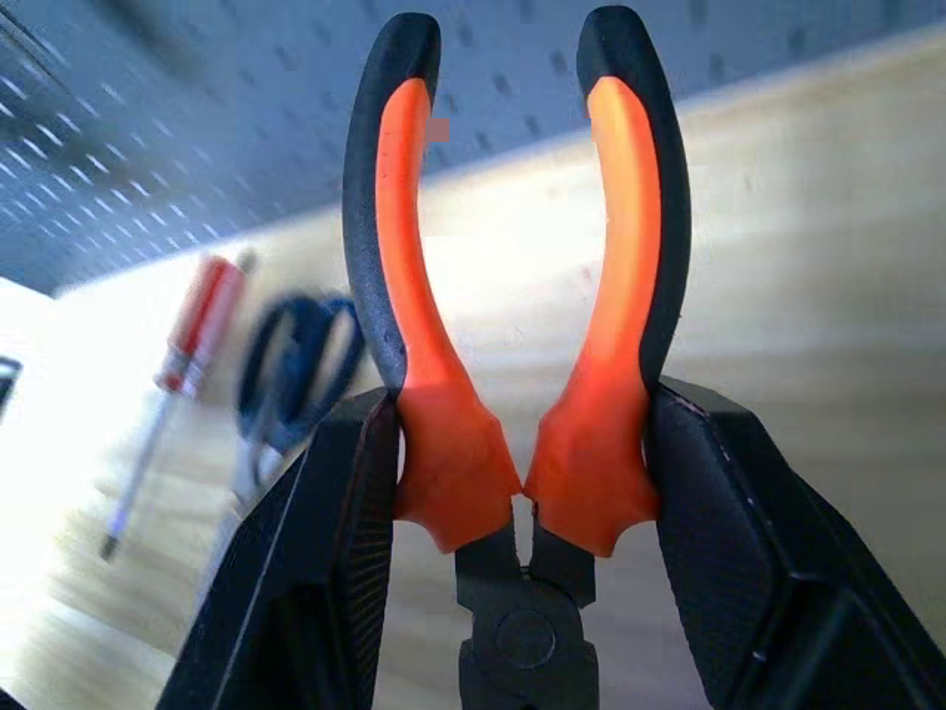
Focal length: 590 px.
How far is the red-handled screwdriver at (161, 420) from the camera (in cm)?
34.4
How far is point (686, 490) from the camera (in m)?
0.08
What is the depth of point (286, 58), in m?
0.25
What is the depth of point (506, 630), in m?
0.09
